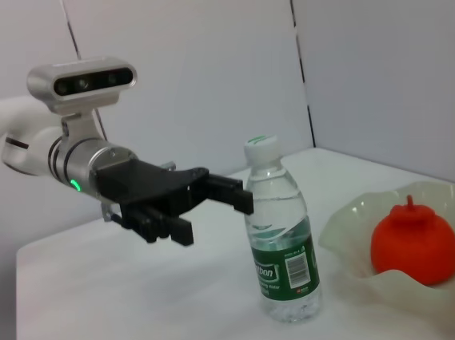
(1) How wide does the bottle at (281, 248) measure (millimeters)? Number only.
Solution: 59
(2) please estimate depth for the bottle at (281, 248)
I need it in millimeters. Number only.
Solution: 434
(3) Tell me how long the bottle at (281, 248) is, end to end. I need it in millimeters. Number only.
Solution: 178
